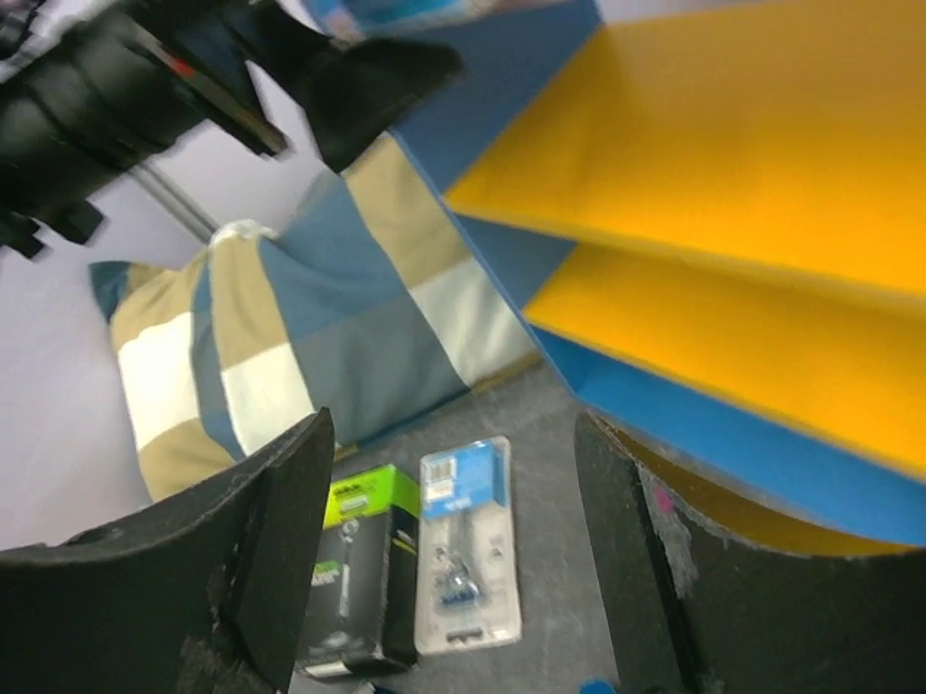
Right now, the black-and-lime box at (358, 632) is 41.1 cm from the gripper tips.
